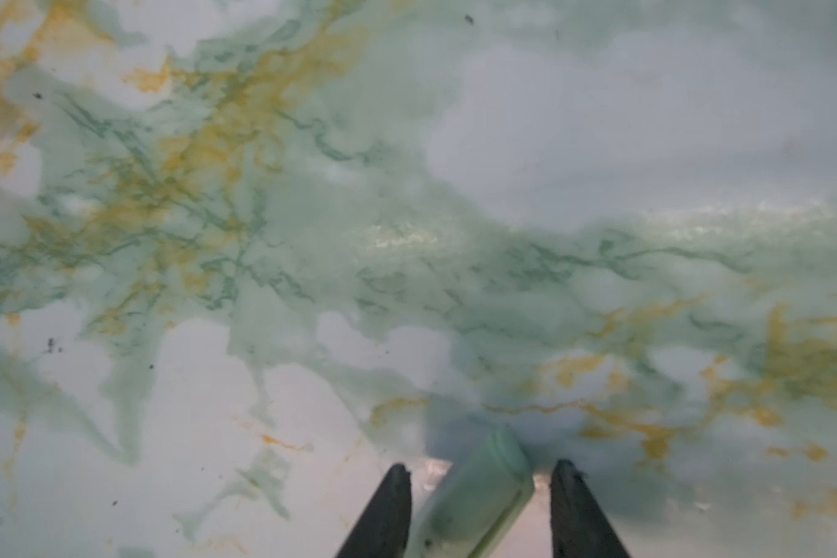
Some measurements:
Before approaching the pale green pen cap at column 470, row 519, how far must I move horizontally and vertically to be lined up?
left: 0.1 centimeters / down: 0.3 centimeters
